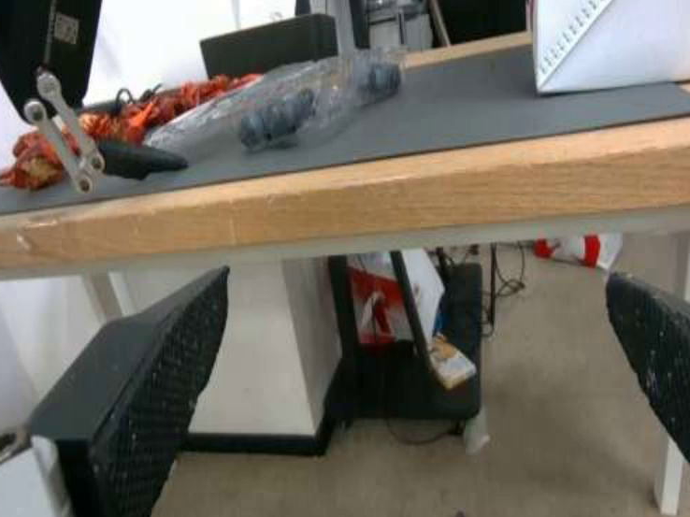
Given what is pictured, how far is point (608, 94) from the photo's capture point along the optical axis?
260 mm

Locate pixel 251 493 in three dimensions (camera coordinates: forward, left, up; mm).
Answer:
(1219, 244, -467)

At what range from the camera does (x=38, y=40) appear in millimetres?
257

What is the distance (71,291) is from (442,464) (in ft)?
3.70

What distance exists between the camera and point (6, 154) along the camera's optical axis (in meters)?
0.52

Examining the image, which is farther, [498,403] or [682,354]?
[498,403]

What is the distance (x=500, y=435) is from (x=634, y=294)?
46.39 inches

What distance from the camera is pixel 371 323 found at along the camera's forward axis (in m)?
1.45

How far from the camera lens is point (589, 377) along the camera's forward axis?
127.0cm

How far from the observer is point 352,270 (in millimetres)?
1396

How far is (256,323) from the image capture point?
3.926 feet

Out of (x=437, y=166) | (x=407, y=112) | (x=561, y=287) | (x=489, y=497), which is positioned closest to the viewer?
(x=437, y=166)

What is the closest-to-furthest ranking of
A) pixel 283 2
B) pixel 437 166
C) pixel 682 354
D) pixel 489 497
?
pixel 682 354 → pixel 437 166 → pixel 283 2 → pixel 489 497

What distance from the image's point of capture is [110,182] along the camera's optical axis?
1.160ft

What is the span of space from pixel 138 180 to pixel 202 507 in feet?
3.48

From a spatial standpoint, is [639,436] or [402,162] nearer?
[402,162]

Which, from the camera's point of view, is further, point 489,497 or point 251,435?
point 251,435

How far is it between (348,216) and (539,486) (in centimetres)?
100.7

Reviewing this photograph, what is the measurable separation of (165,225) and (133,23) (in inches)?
34.07

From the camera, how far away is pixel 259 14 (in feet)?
2.79

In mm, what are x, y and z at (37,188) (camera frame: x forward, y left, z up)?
(396, 255, 44)

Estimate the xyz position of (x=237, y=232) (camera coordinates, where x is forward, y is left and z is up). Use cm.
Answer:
(25.7, 5.9, 1.1)

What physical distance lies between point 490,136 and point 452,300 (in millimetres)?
1351
